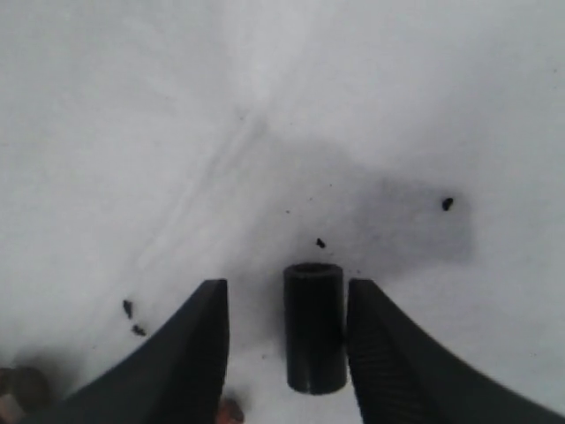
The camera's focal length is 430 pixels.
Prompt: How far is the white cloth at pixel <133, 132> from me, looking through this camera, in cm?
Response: around 13.0 centimetres

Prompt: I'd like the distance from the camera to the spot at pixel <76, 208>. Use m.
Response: around 0.129 metres

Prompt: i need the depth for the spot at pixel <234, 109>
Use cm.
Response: around 13.3 centimetres

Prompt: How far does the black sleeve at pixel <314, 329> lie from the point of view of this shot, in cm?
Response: around 12.2 centimetres

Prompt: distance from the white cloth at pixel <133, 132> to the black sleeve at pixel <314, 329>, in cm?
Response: around 7.8 centimetres

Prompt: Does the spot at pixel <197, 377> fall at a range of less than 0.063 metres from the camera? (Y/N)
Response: N

